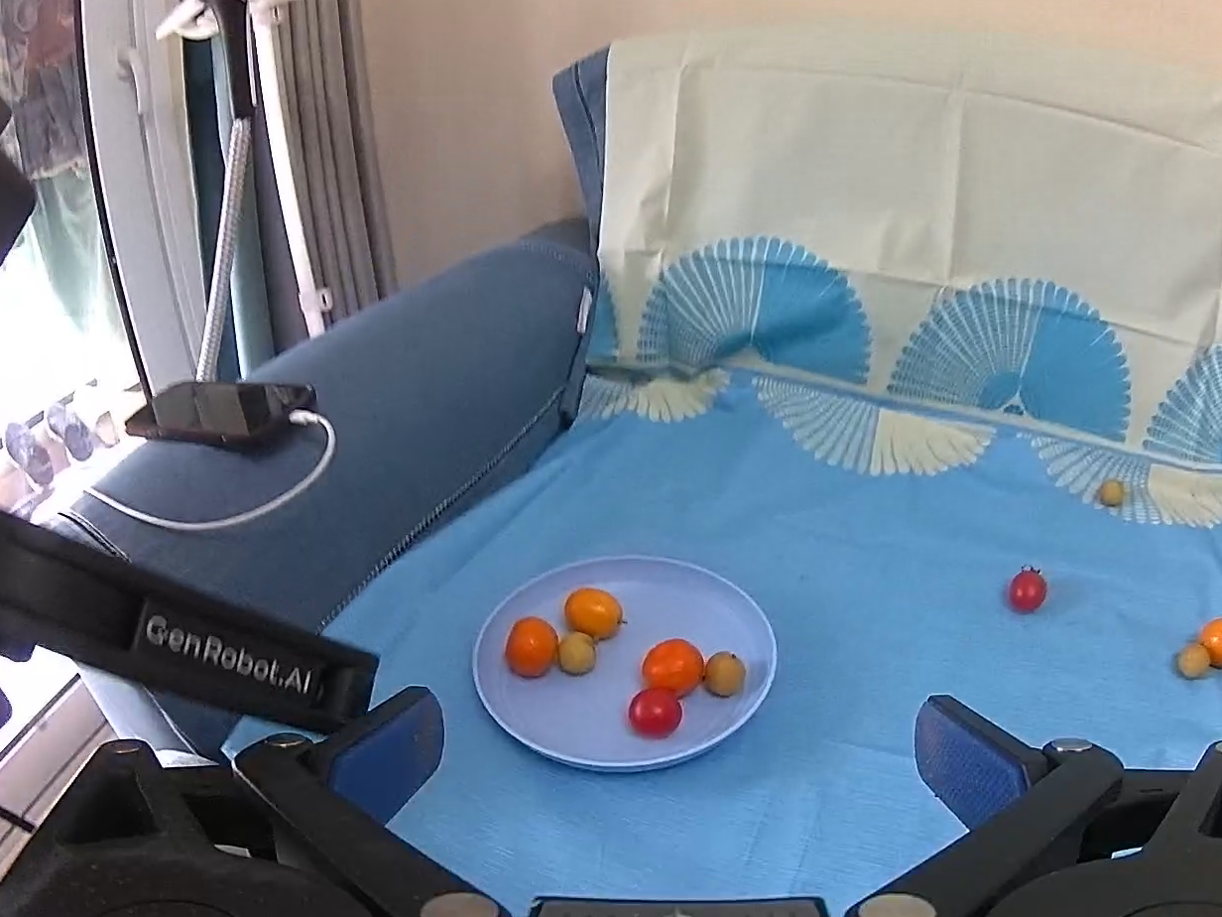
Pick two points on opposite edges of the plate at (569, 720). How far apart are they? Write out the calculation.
Real span ≈ 18.8 cm
Opposite edges: (473, 663), (775, 663)
Apparent span = 775 − 473 = 302 px
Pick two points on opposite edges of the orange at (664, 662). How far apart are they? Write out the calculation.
Real span ≈ 3.6 cm
Opposite edges: (644, 657), (702, 673)
Apparent span = √((702 − 644)² + (673 − 657)²) = 60 px
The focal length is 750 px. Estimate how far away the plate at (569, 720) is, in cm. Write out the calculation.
Distance from the camera = focal length × real span ÷ apparent span = 750 × 18.8 ÷ 302 = 46.7 cm
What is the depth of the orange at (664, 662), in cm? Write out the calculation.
Distance from the camera = focal length × real span ÷ apparent span = 750 × 3.6 ÷ 60 = 45.0 cm
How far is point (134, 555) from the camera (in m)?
0.34
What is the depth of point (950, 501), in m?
0.62
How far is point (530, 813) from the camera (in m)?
0.38
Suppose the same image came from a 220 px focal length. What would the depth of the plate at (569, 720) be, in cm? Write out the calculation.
Distance from the camera = focal length × real span ÷ apparent span = 220 × 18.8 ÷ 302 = 13.7 cm
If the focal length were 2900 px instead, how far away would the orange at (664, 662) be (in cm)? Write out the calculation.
Distance from the camera = focal length × real span ÷ apparent span = 2900 × 3.6 ÷ 60 = 174.0 cm
